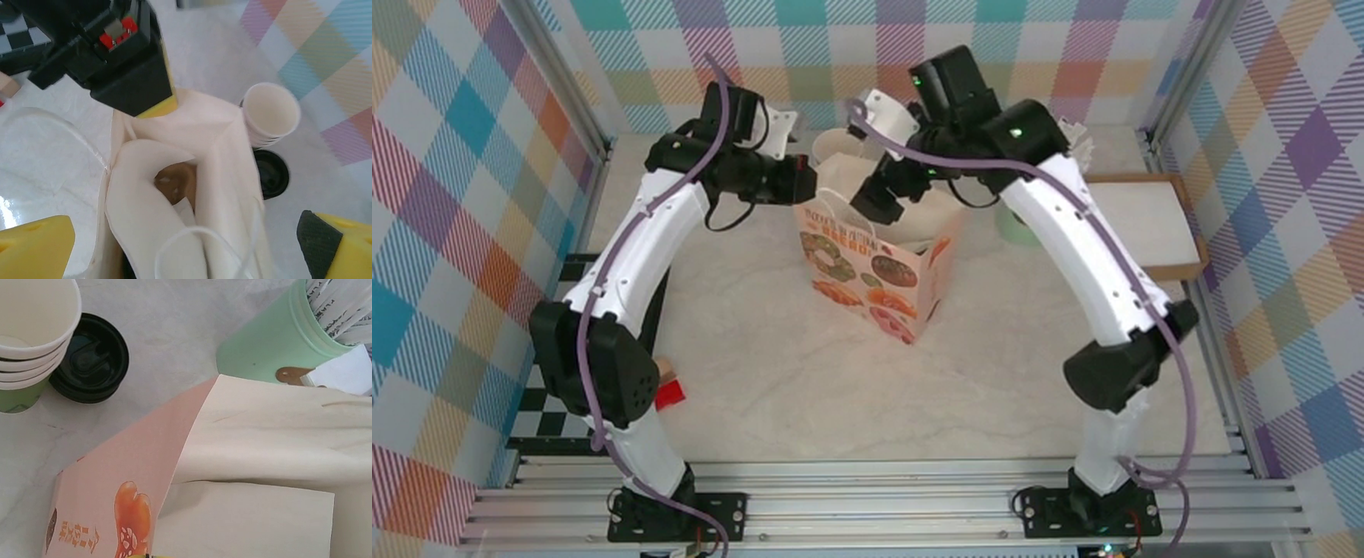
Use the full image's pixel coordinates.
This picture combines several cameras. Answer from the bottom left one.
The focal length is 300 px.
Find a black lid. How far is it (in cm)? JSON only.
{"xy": [90, 359], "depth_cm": 33.4}
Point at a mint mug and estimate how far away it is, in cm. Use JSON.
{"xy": [274, 345], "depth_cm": 37.1}
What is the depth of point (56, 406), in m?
0.341
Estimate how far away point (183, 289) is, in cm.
46.2
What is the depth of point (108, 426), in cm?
36.4
